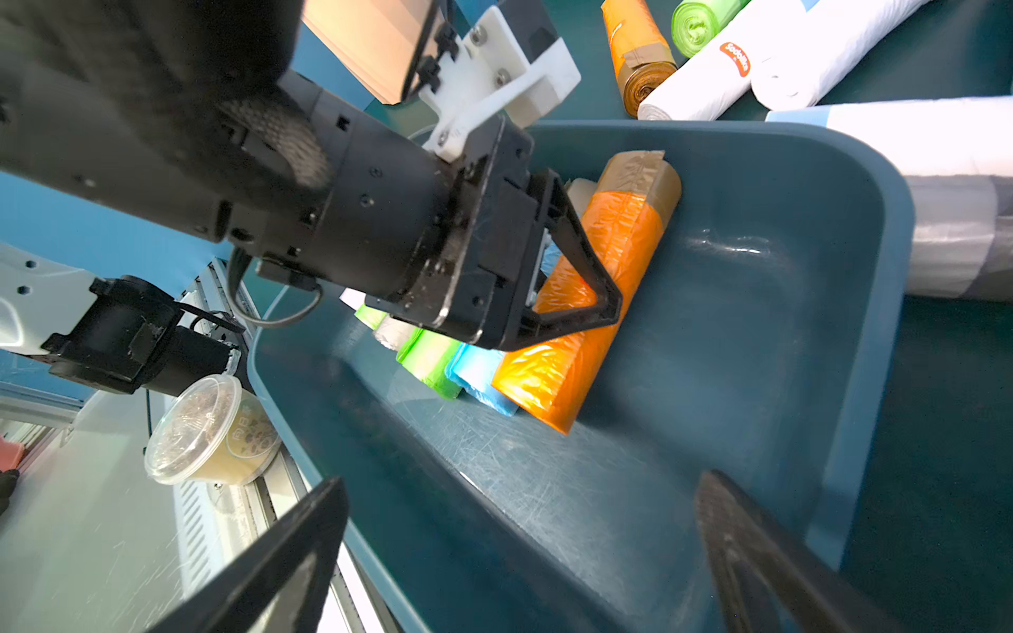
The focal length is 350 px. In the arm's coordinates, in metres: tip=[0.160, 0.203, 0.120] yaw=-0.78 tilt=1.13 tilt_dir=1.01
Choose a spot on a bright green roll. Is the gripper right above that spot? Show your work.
Bright green roll: at (691, 31)
Going straight down, the gripper lands at: (612, 538)
Gap right in the image ≈ 0.132 m
Gap up in the image ≈ 0.342 m
Image right, in the arm's axes = (cos(yaw), sin(yaw)) = (cos(-0.78), sin(-0.78)) = (0.711, -0.703)
Image up, in the arm's axes = (-sin(yaw), cos(yaw)) = (0.703, 0.711)
Move = gap right · image right + gap up · image up = 0.132 · (0.711, -0.703) + 0.342 · (0.703, 0.711) = (0.334, 0.150) m
New position = tip + move = (0.160, 0.203) + (0.334, 0.150) = (0.494, 0.353) m
Length of the move = √(0.334² + 0.150²) = 0.366 m
Lined up (within 0.02 m)? 0.366 ≥ 0.02, so no
